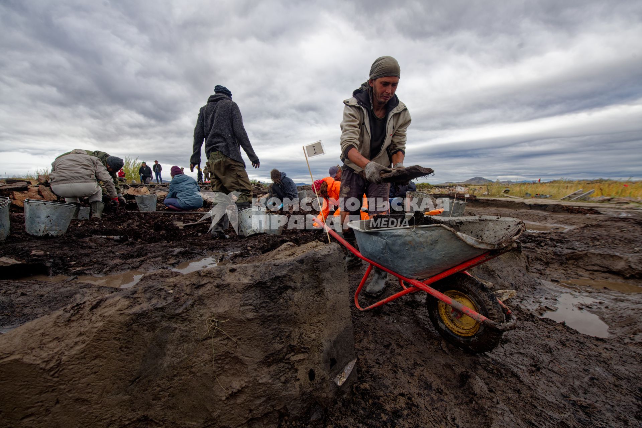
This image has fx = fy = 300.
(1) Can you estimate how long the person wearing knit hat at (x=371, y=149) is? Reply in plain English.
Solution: Roughly 5.0 feet at its longest.
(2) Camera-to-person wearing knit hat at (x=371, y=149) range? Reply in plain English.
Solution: It's 6.6 feet away.
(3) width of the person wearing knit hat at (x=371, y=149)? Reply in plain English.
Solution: 1.4 feet, roughly.
